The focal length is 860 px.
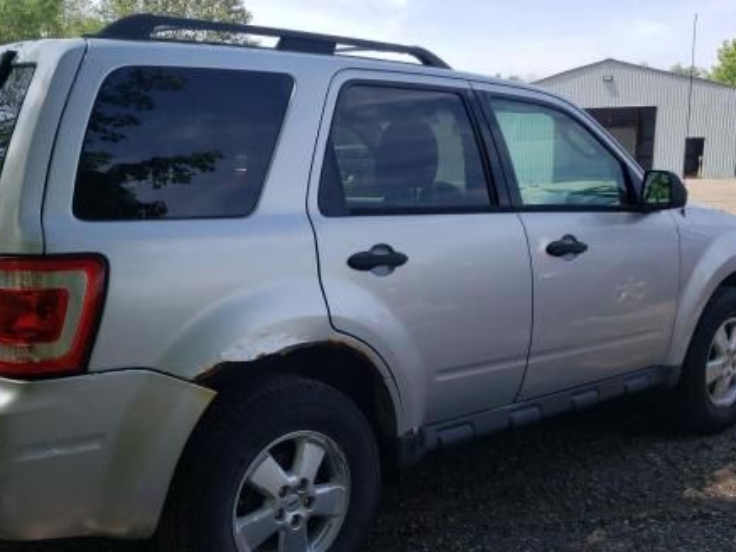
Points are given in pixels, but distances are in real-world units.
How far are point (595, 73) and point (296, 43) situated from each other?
46583mm

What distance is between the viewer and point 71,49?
259 cm

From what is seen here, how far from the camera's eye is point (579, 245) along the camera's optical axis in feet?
12.7

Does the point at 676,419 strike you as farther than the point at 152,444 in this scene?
Yes

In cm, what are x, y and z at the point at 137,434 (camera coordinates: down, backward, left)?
(47, -251, 68)

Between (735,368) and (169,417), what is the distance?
3.62 meters

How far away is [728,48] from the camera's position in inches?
3249

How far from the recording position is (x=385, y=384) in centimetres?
315

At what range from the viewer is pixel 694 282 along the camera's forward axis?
456 centimetres

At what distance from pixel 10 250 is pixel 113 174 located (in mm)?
383

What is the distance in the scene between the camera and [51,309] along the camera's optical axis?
2.36m

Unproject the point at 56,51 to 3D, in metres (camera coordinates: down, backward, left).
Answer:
(-0.68, -2.60, 0.94)

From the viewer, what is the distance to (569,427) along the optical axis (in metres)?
5.07

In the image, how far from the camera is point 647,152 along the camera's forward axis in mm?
47208

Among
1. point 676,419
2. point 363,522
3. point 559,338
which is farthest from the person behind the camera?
point 676,419

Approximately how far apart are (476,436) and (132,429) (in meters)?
1.58

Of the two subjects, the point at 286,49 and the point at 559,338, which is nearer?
the point at 286,49

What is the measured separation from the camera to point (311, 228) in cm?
293

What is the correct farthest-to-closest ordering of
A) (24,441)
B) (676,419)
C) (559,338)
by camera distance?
(676,419)
(559,338)
(24,441)

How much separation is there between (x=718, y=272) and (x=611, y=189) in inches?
34.8

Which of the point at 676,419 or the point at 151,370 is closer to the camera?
the point at 151,370

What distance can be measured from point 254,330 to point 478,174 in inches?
54.8

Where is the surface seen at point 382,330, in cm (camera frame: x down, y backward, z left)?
(19, -307, -5)
